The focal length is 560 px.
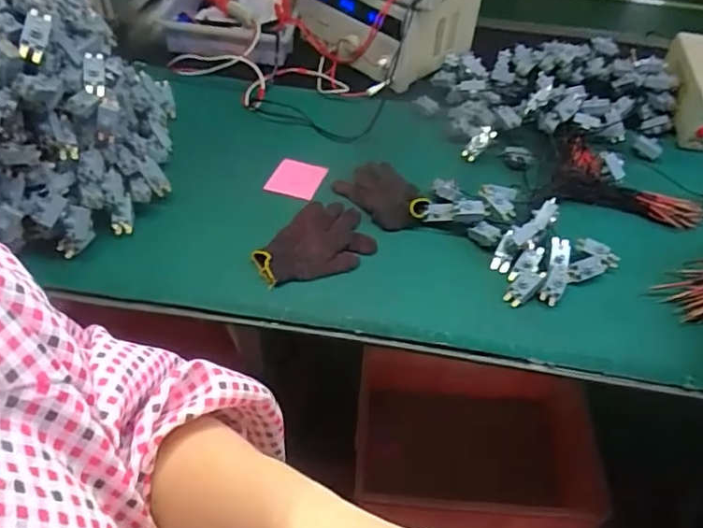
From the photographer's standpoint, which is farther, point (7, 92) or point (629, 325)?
point (629, 325)

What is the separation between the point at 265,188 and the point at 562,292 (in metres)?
0.502

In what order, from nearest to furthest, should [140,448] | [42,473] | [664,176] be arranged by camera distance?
[42,473] → [140,448] → [664,176]

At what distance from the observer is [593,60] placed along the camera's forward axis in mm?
1281

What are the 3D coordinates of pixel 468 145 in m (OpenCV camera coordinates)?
(0.218, -0.219, 1.030)

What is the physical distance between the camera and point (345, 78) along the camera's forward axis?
46.57 inches

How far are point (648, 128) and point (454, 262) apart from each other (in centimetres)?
57.2

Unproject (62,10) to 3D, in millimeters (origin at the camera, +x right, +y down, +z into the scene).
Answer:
(-409, -360, 808)

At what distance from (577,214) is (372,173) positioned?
0.359 metres

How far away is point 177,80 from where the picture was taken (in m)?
1.166

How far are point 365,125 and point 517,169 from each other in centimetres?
31.4

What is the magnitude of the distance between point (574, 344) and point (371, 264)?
0.312 m

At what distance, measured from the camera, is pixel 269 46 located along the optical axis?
1.193 metres

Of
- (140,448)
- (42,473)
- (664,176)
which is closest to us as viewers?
(42,473)

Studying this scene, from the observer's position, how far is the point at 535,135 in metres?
1.039

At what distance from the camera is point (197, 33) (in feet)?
3.843

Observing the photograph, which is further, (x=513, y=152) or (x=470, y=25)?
(x=470, y=25)

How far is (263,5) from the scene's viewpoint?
122.5cm

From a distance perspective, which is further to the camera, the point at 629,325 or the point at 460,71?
the point at 460,71

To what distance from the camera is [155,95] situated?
1025 mm

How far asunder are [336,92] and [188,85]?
0.305 m

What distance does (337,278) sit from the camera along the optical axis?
83.2 cm

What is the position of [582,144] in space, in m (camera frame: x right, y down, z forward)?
(0.449, -0.232, 1.076)
